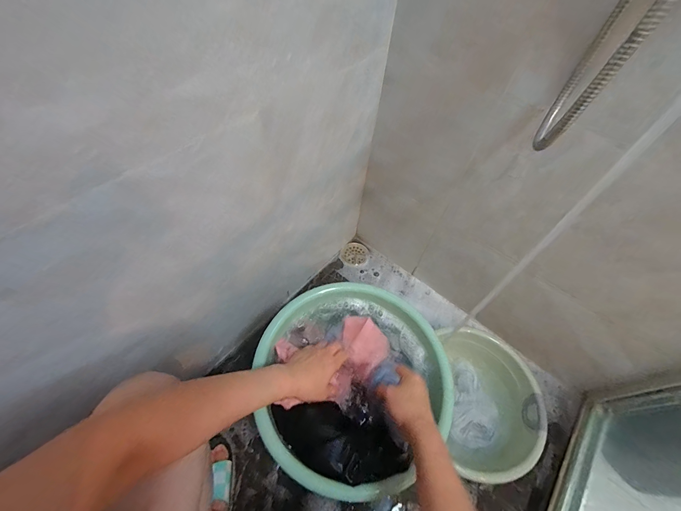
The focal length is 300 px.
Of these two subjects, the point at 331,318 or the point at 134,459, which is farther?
the point at 331,318

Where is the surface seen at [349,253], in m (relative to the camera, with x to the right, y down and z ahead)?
(0.030, -0.006, 0.987)

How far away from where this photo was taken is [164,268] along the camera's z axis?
1.485ft

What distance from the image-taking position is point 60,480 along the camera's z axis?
0.23 m

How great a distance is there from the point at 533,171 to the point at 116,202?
632 mm

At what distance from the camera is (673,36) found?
0.36 meters

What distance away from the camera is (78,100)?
0.27 meters

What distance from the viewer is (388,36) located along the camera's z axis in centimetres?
55.8

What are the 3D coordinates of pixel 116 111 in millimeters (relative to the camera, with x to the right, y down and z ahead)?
(-218, -140, 296)

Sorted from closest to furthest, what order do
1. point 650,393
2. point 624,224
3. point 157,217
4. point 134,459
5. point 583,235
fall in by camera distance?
point 134,459 → point 157,217 → point 624,224 → point 583,235 → point 650,393

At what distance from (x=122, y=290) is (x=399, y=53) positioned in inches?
24.08

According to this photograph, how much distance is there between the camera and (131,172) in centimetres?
34.2

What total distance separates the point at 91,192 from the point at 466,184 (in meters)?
0.62

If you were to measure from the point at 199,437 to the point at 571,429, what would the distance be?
84.4 centimetres

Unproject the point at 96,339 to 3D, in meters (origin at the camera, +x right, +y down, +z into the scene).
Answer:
(-0.343, 0.117, 0.428)

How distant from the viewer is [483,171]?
0.59 meters

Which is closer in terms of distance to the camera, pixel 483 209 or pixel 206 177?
pixel 206 177

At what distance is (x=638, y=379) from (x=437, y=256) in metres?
0.47

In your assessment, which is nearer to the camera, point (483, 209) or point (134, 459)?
point (134, 459)

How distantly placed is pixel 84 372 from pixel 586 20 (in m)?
0.84

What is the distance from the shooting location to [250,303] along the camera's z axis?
0.72 m

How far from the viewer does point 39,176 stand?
28.2 centimetres

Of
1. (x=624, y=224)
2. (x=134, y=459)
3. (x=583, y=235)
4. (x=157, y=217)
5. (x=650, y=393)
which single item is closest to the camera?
(x=134, y=459)
